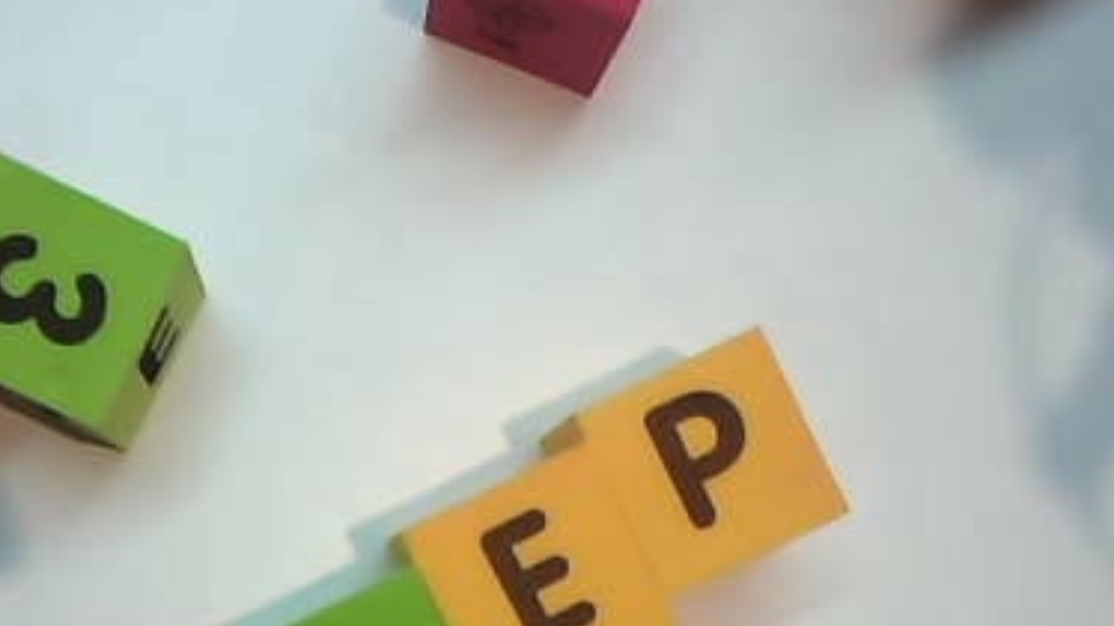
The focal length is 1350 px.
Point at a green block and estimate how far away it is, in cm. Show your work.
Pixel: (52, 296)
Edges: (8, 399), (104, 207)
Apparent size = sqrt((104 - 8)**2 + (399 - 207)**2) = 215 px
True size ~ 5.0 cm
Distance from the camera = focal length * true size / apparent size = 1350 * 5.0 / 215 = 31.4 cm
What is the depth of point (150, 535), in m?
0.364
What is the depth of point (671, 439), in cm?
32.2
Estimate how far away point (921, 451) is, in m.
0.376
